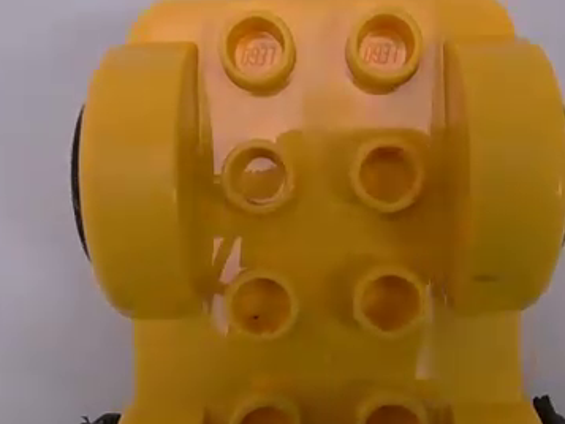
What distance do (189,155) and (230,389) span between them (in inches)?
1.25

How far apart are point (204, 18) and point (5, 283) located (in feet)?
0.202

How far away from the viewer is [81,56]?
4.34 inches

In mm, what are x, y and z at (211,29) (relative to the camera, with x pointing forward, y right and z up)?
(84, -10, 25)

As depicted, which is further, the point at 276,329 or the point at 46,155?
the point at 46,155

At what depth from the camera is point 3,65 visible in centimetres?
11.2

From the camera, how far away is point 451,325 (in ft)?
0.270

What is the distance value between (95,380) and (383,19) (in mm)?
78

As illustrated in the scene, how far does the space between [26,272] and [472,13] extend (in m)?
0.086

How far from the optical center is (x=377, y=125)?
0.081 metres

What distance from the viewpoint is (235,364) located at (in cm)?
8.3

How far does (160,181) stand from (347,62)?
29 millimetres

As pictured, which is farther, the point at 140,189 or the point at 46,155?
the point at 46,155

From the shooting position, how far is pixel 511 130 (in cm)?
7.0

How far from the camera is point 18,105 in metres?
0.112

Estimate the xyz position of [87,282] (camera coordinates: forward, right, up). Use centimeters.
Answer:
(11.0, -3.4, -1.2)

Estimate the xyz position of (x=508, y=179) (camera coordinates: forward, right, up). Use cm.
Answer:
(7.0, 2.6, 0.4)

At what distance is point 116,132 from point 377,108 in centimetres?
3.3

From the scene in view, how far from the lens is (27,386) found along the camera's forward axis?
0.112 m

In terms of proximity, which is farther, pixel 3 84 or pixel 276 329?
pixel 3 84

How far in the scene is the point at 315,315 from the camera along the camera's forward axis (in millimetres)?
82
